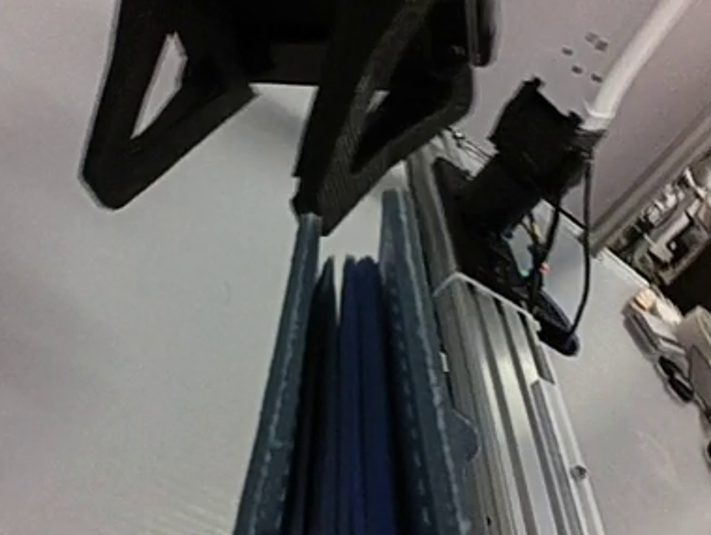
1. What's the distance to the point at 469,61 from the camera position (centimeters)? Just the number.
17.3
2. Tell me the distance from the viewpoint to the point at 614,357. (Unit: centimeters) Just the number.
60.3
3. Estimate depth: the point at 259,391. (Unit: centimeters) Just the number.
29.7
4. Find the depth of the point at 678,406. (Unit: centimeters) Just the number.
63.7
